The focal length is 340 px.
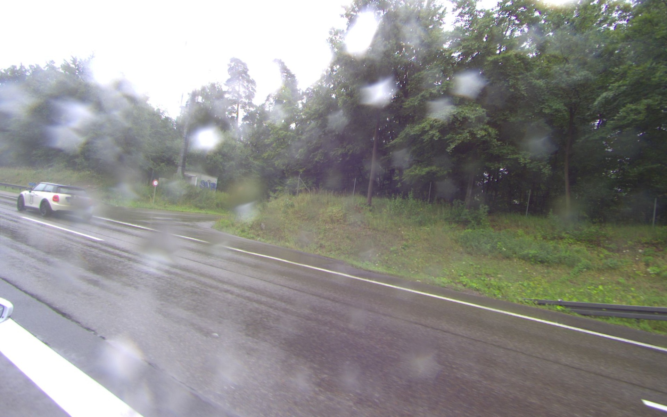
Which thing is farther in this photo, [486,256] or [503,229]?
[503,229]

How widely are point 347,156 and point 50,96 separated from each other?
140 feet

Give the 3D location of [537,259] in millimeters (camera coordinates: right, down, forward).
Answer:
(7255, 1443, 12263)

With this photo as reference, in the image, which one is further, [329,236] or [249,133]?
[249,133]

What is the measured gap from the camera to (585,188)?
18.9 meters

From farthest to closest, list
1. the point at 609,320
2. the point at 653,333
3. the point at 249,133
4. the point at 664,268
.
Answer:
1. the point at 249,133
2. the point at 664,268
3. the point at 609,320
4. the point at 653,333

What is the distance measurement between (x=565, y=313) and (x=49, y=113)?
57.2 m

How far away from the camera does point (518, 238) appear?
14.3 meters

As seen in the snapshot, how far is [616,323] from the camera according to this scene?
8.52 meters

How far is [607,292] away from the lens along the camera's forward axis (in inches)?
403

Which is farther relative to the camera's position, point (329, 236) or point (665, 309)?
point (329, 236)

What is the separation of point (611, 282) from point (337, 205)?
12537 millimetres

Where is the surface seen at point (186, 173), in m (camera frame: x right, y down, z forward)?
(-18.78, -5.39, 43.40)

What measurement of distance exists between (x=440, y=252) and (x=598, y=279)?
4.98 m

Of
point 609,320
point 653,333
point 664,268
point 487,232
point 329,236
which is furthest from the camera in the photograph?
point 329,236

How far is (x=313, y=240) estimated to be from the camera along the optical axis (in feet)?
51.2

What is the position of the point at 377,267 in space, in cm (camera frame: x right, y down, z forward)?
(154, 172, 1243)

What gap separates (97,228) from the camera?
12408 mm

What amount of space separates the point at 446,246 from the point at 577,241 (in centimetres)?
510

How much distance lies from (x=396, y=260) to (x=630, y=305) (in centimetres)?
687

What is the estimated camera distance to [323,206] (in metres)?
20.6

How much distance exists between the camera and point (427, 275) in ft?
38.3

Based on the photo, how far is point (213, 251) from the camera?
424 inches
